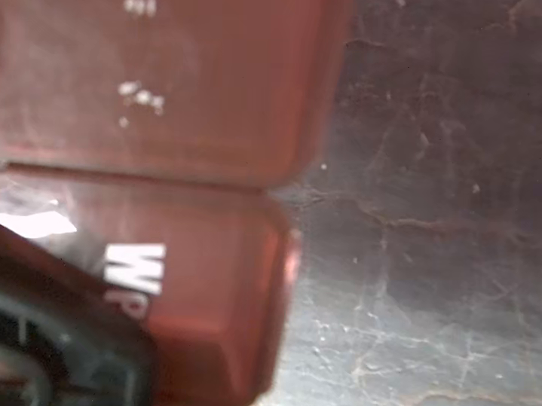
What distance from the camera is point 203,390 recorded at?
0.069 m

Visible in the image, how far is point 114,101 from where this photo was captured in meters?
0.059

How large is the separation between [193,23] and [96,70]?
0.039ft

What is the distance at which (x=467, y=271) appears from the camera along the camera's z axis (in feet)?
0.666

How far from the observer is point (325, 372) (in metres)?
0.206

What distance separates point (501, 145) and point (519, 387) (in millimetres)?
75

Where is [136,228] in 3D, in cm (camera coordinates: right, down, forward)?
(-1.7, 0.3, 6.1)

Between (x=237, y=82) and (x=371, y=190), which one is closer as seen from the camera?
(x=237, y=82)

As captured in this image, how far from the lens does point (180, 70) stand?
0.196ft

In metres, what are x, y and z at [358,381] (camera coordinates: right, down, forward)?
(0.029, 0.062, 0.205)

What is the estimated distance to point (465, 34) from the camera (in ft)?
0.670

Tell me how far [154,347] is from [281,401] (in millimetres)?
155

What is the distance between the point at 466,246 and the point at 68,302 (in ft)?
0.554

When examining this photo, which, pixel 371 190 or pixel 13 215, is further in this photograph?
pixel 371 190

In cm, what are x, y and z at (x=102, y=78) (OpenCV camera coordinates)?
(-2.0, -1.4, 5.8)

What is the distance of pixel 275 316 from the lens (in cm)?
6.8

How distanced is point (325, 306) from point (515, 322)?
57 mm

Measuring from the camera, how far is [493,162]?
20.3 cm

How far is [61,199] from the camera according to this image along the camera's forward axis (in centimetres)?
5.9

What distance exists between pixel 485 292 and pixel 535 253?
0.018m
